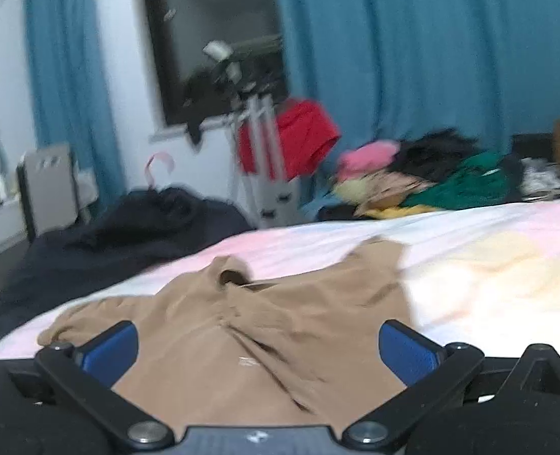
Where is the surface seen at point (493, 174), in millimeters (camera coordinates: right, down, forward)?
(699, -173, 1086)

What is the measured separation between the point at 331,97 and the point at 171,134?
32.37 inches

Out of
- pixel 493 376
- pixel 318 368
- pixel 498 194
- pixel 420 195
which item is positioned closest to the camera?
pixel 493 376

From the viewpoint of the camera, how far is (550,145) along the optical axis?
54.18 inches

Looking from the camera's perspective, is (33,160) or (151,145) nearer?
(33,160)

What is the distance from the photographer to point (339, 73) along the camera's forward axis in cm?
147.7

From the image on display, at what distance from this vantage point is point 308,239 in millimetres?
694

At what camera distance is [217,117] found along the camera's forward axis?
70.03 inches

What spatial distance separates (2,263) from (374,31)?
5.788 feet

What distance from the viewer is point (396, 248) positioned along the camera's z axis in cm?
48.6

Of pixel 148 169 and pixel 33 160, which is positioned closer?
pixel 33 160

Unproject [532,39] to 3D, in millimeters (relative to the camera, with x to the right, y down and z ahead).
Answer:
(1179, -869, 1291)

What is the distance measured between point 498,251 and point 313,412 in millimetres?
372

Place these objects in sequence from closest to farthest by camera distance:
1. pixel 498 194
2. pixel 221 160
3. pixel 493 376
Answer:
pixel 493 376, pixel 498 194, pixel 221 160

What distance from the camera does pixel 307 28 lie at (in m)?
1.452

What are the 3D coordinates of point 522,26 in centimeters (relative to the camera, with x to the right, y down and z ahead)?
(112.7, -92.3, 128.1)

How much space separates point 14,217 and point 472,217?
1.490 meters

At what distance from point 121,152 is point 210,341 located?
1723 millimetres

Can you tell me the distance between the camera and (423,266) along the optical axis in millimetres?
493

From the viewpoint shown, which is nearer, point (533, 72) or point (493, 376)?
point (493, 376)

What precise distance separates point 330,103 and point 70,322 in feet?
4.401

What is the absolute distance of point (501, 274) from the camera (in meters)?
0.464

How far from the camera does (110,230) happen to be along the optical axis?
62.4cm
